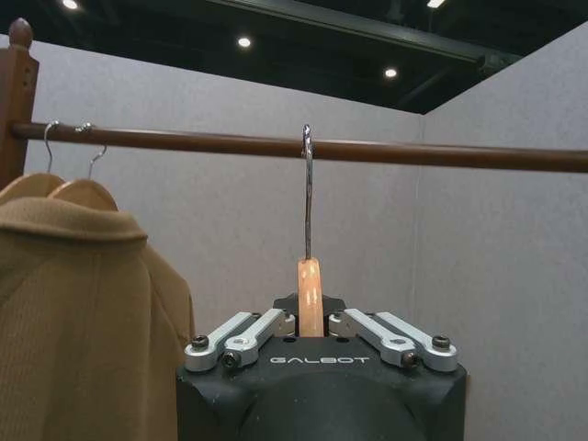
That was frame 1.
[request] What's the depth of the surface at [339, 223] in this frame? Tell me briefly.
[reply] The surface at [339, 223] is at a depth of 1.047 meters.
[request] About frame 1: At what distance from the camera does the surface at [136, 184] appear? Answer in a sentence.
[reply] The image puts the surface at [136, 184] at a depth of 0.948 meters.
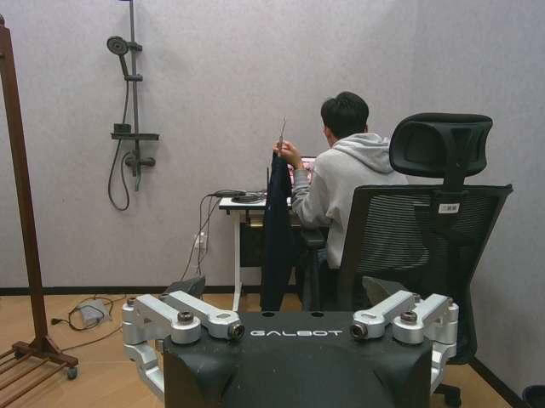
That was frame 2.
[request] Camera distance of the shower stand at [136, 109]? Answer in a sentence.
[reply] The range from the camera to the shower stand at [136, 109] is 2.160 meters.
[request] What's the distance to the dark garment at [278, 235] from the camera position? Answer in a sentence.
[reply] The distance between the lens and the dark garment at [278, 235] is 1.410 meters.
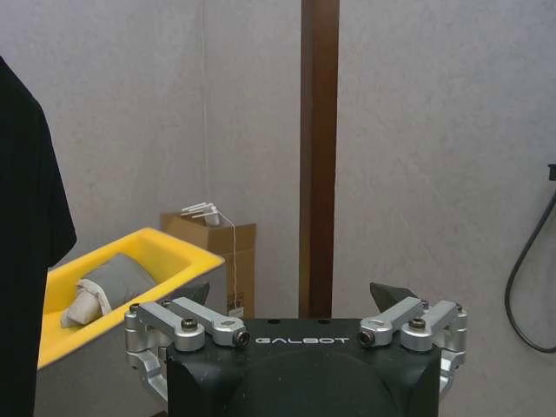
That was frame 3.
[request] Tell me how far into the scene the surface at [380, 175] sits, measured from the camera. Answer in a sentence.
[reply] The camera is separated from the surface at [380, 175] by 1.109 meters.
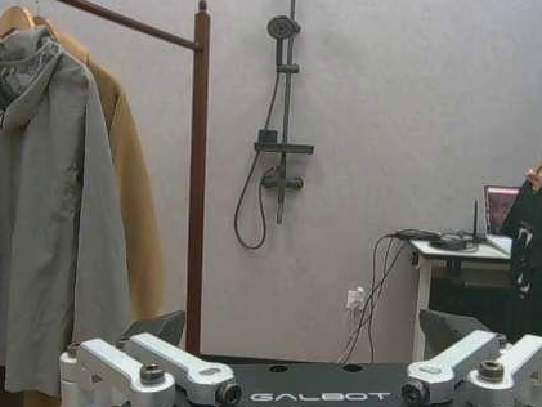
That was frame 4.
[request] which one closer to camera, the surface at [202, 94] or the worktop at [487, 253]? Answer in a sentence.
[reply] Between the worktop at [487, 253] and the surface at [202, 94], the nearer to the camera turns out to be the surface at [202, 94].
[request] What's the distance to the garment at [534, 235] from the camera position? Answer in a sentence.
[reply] The distance between the lens and the garment at [534, 235] is 1.601 meters.
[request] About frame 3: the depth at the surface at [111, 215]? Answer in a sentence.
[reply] The image puts the surface at [111, 215] at a depth of 1.849 meters.
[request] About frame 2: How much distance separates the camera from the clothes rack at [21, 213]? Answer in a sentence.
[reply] Measured from the camera, the clothes rack at [21, 213] is 1.457 meters away.
